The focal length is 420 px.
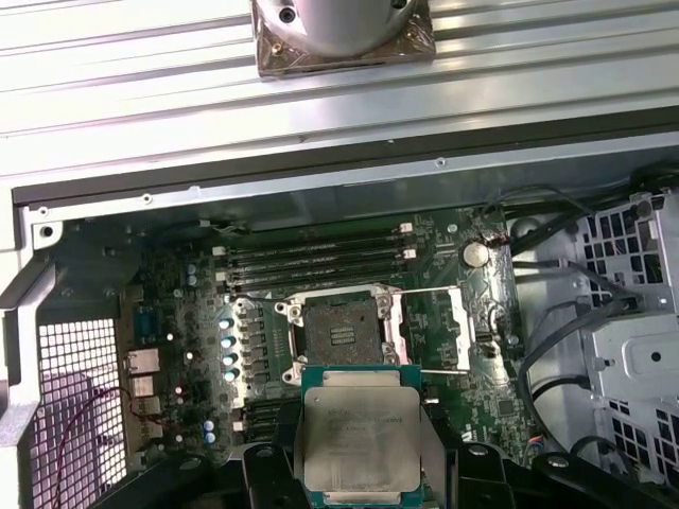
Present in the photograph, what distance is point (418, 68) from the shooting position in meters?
0.375

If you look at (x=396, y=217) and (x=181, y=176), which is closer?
(x=181, y=176)

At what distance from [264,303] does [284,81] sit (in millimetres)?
200

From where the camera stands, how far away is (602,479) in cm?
9.9

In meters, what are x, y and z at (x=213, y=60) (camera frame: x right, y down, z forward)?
(-0.112, -0.180, 0.379)

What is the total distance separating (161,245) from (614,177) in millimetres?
349

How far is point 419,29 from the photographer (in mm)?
369

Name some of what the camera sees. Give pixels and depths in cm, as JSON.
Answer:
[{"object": "cpu cover", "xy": [462, 330], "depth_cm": 33.4}]

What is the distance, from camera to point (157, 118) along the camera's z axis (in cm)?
37.5

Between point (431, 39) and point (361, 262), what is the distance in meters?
0.208

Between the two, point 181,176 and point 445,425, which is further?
point 181,176

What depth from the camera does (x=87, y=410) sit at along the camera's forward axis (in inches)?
10.23

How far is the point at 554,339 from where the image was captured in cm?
28.1

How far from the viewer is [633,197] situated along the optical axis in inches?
11.12

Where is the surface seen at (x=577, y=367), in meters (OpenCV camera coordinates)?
(0.198, 0.089, 0.343)

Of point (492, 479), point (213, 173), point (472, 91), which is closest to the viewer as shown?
point (492, 479)

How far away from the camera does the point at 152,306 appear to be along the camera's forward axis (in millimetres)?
340

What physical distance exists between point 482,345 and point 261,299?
0.179m
